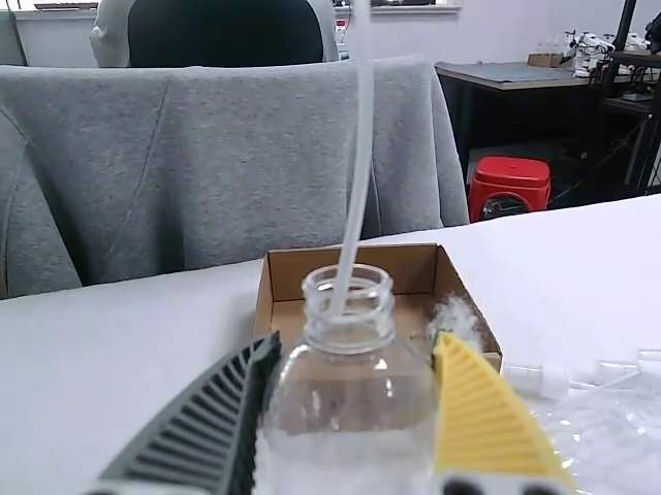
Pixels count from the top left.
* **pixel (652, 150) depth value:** 169.3 cm
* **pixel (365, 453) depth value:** 10.2 cm
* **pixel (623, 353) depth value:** 35.4 cm
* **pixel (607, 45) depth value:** 167.2 cm
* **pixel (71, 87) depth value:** 43.4 cm
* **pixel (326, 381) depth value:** 10.6 cm
